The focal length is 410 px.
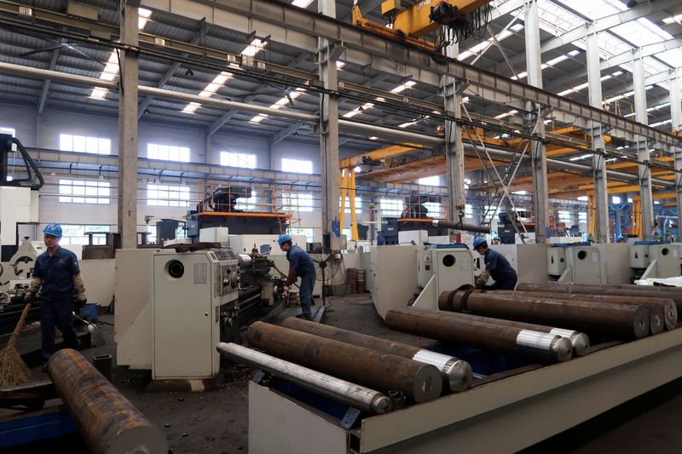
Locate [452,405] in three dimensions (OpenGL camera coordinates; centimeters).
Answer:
(40, -64, -147)

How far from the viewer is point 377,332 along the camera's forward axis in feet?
19.4

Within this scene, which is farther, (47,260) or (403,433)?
(47,260)

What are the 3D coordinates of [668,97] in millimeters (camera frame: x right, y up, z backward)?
(14316, 5659, -17797)

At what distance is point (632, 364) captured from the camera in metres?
2.39

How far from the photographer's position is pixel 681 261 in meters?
7.75

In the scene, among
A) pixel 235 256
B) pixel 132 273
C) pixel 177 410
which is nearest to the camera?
pixel 177 410

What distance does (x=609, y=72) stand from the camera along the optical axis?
1569cm

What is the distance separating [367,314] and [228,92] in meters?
10.8

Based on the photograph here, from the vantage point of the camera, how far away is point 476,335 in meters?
2.13

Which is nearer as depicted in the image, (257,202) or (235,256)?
(235,256)

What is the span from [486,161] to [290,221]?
7.64 metres

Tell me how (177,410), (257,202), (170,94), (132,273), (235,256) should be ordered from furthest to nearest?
1. (257,202)
2. (170,94)
3. (235,256)
4. (132,273)
5. (177,410)

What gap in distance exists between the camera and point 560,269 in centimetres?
809

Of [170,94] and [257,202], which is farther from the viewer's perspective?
[257,202]

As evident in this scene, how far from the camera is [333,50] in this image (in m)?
7.81

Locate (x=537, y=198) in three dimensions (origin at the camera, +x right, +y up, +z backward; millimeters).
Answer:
(5580, 799, -11570)

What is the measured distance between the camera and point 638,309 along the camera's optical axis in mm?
2193

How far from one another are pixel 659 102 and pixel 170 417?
22304 millimetres

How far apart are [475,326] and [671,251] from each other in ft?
26.2

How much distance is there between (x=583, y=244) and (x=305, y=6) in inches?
343

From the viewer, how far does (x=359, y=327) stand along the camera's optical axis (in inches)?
244

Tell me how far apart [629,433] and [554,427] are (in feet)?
4.26
